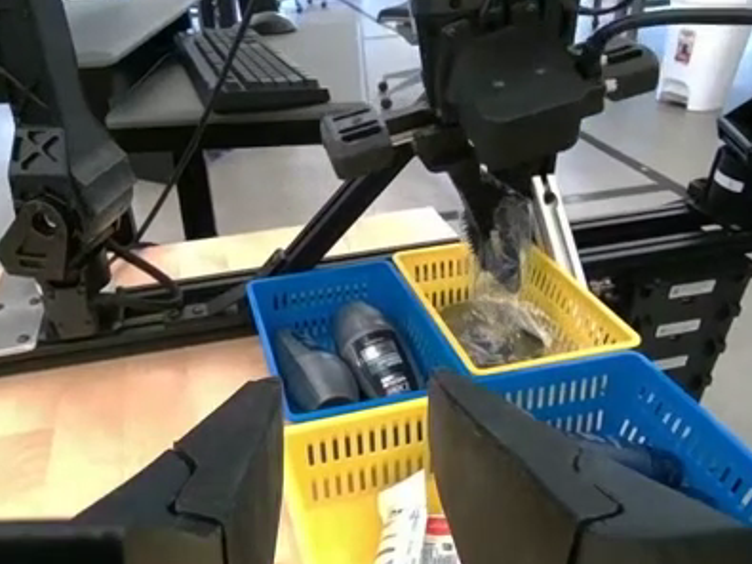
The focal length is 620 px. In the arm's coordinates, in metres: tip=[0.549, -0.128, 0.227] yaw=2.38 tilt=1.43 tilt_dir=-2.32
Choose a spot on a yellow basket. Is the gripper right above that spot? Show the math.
Yellow basket: pixel (435, 267)
Going straight down, the gripper lands: below the picture
Gap right in the picture: about 0.090 m
Gap up in the picture: about 0.350 m
Picture right, in the arm's axes = (cos(yaw), sin(yaw)) = (cos(2.38), sin(2.38)) = (-0.724, 0.690)
Picture up, in the arm's axes = (-sin(yaw), cos(yaw)) = (-0.690, -0.724)
Move = gap right * picture right + gap up * picture up = 0.090 * (-0.724, 0.690) + 0.350 * (-0.690, -0.724) = (-0.307, -0.191) m
New position = tip + move = (0.549, -0.128) + (-0.307, -0.191) = (0.242, -0.319) m
Distance to move = sqrt((-0.307)^2 + (-0.191)^2) = 0.362 m
Lined up (within 0.02 m)? 0.362 >= 0.02, so no
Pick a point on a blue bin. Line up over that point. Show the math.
Blue bin: pixel (296, 302)
Going straight down, the gripper lands: below the picture
Gap right in the picture: about -0.021 m
Gap up in the picture: about 0.319 m
Picture right, in the arm's axes = (cos(yaw), sin(yaw)) = (cos(2.38), sin(2.38)) = (-0.724, 0.690)
Picture up, in the arm's axes = (-sin(yaw), cos(yaw)) = (-0.690, -0.724)
Move = gap right * picture right + gap up * picture up = -0.021 * (-0.724, 0.690) + 0.319 * (-0.690, -0.724) = (-0.205, -0.245) m
New position = tip + move = (0.549, -0.128) + (-0.205, -0.245) = (0.344, -0.373) m
Distance to move = sqrt((-0.205)^2 + (-0.245)^2) = 0.319 m
Already lined up (within 0.02 m)? 0.319 >= 0.02, so no
